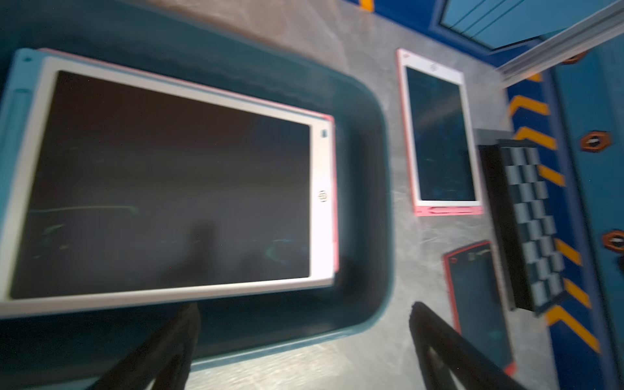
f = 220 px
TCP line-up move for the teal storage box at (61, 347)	Left 0.18 metres, down 0.09 metres
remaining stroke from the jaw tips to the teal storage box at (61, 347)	0.04 metres
